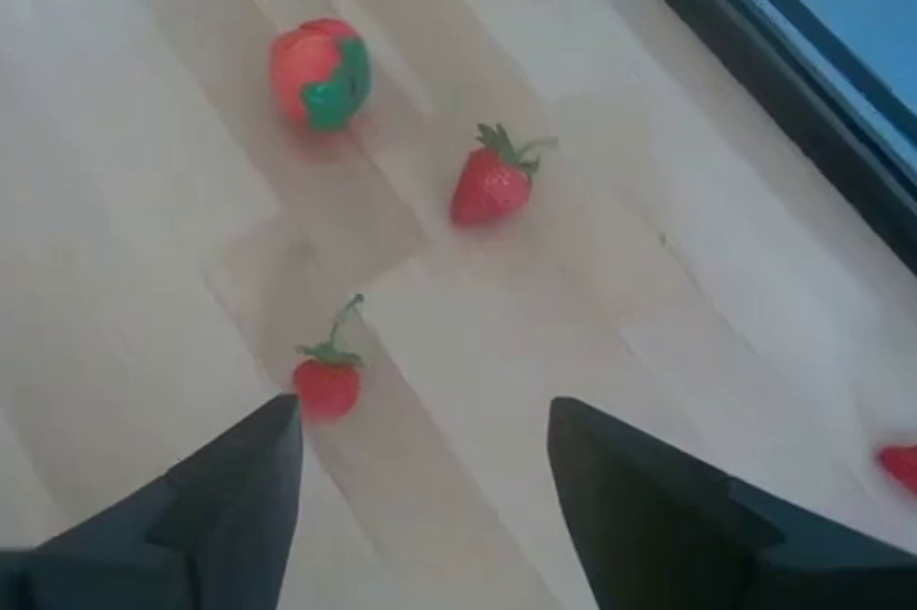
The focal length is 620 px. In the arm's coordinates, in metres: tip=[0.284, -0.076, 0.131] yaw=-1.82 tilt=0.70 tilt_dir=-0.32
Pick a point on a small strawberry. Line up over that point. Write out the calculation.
Small strawberry: pixel (324, 381)
Going straight down, the gripper lands at: (379, 499)
Gap right in the image ≈ -0.022 m
Gap up in the image ≈ 0.044 m
Image right, in the arm's axes = (cos(yaw), sin(yaw)) = (cos(-1.82), sin(-1.82)) = (-0.247, -0.969)
Image up, in the arm's axes = (-sin(yaw), cos(yaw)) = (0.969, -0.247)
Move = gap right × image right + gap up × image up = -0.022 × (-0.247, -0.969) + 0.044 × (0.969, -0.247) = (0.048, 0.010) m
New position = tip + move = (0.284, -0.076) + (0.048, 0.010) = (0.332, -0.066) m
Distance to move = √(0.048² + 0.010²) = 0.049 m
Lined up before moving (within 0.02 m)? 0.049 ≥ 0.02, so no
